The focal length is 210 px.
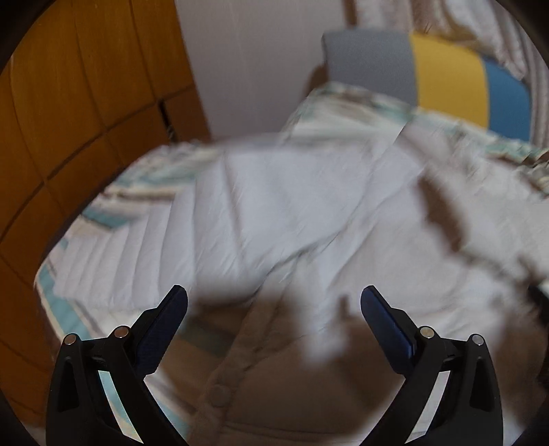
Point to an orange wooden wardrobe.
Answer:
(85, 86)

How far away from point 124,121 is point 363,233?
3.979ft

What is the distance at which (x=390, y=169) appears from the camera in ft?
0.71

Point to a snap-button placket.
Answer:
[219,391]

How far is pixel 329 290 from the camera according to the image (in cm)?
12.5

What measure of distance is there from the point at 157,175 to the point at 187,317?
33.8 cm

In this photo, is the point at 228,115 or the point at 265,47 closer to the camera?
the point at 265,47

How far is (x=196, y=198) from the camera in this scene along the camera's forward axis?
201 millimetres

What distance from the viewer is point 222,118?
1373 millimetres

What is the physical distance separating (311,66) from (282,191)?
3.833ft

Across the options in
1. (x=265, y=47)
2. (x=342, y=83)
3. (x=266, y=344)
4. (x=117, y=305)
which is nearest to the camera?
(x=266, y=344)

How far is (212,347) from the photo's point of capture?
0.14 m

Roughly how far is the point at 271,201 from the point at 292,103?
1218 mm

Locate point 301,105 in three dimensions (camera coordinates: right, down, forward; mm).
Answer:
(90, -421, 634)

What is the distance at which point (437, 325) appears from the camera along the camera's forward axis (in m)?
0.09

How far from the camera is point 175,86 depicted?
1038mm

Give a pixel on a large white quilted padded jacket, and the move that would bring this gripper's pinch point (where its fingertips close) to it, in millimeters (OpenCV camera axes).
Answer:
(291,213), offset (13, -47, 37)

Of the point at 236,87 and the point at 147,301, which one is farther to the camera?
the point at 236,87

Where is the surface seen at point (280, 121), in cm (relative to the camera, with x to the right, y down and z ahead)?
(3.5, -69.3, 125.0)

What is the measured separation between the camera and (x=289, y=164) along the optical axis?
205 millimetres
